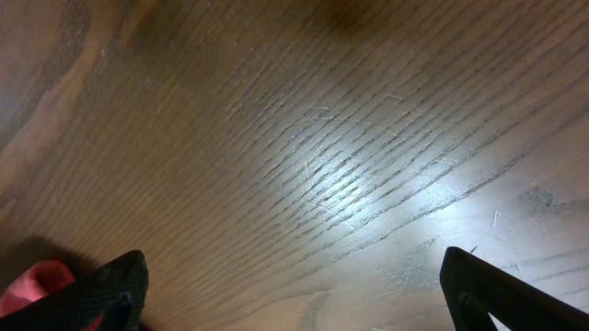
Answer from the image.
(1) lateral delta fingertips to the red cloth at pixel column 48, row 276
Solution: left 174 mm
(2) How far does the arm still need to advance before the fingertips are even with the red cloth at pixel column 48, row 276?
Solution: 85 mm
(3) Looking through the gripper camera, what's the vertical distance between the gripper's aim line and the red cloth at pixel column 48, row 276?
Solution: down 89 mm
